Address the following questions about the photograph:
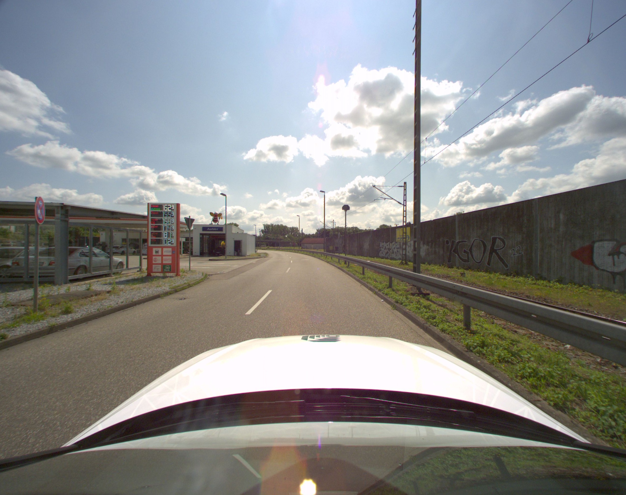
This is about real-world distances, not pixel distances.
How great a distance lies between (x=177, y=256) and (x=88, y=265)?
3.19 metres

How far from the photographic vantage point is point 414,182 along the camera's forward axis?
24.7ft

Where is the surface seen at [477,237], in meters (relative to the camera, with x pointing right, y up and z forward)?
(10.61, 0.56, 15.50)

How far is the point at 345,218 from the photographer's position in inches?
779

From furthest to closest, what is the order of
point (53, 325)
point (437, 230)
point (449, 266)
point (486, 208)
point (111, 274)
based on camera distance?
point (437, 230), point (449, 266), point (486, 208), point (111, 274), point (53, 325)

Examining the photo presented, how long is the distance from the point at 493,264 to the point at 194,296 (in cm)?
1613

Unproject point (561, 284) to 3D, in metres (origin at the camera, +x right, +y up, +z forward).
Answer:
(10.70, -1.65, 10.27)

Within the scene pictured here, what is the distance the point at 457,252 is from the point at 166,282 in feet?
61.2

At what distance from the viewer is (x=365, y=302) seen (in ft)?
20.7

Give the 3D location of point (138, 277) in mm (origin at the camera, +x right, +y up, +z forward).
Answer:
(-8346, -1442, 10952)

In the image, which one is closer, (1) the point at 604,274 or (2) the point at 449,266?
(1) the point at 604,274

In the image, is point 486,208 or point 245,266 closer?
point 486,208

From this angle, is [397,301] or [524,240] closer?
[397,301]

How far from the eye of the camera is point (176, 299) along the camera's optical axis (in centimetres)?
747

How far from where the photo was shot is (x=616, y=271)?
338 inches

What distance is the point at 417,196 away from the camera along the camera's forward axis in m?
7.23

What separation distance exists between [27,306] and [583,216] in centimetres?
1812

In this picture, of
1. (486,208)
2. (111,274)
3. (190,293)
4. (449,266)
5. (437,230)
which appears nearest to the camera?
(190,293)

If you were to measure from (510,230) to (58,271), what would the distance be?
67.9 ft

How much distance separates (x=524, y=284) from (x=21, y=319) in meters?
15.7

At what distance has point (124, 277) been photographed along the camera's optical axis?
36.5ft

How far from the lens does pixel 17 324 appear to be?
448cm

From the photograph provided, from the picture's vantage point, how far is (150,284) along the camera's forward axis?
898 cm
